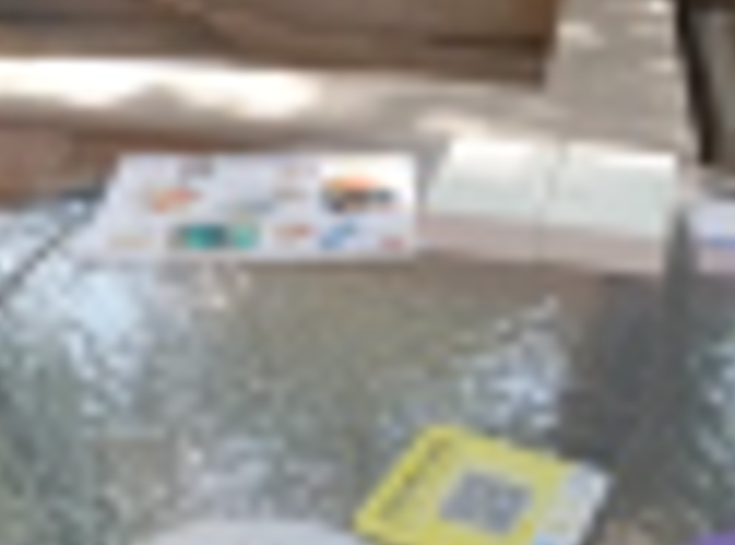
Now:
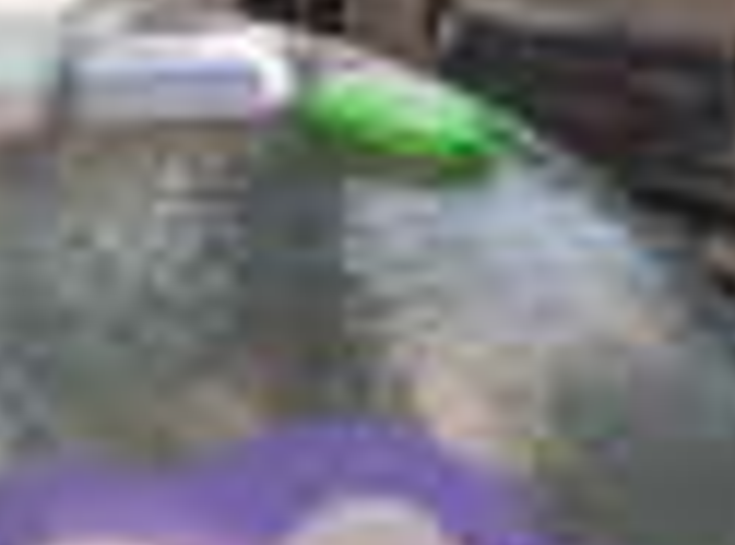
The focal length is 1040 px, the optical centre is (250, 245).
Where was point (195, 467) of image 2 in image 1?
out of view
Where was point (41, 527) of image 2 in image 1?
out of view
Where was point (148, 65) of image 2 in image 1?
out of view
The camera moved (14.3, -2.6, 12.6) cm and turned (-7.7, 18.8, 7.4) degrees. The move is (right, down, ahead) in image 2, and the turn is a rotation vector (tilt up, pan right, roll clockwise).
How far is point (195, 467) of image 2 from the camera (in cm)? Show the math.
Match in image 1: out of view, so can't triangulate
Depth by eye ≈ 32.5 cm
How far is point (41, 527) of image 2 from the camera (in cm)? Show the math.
Match in image 1: out of view, so can't triangulate
Depth by eye ≈ 30.5 cm
